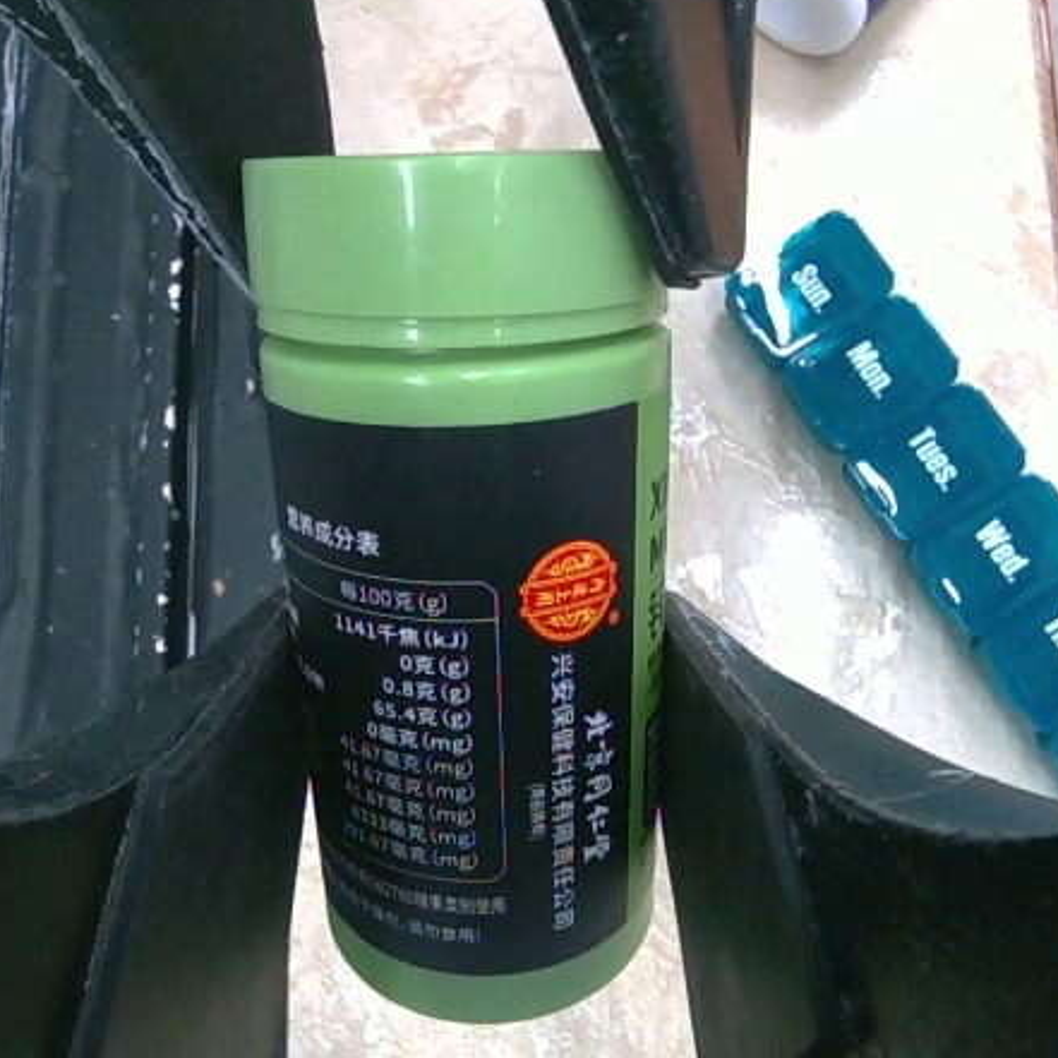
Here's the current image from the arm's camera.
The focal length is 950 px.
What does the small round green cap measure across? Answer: Around 17 mm.
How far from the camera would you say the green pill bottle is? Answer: Around 93 mm.
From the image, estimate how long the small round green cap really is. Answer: Around 41 mm.
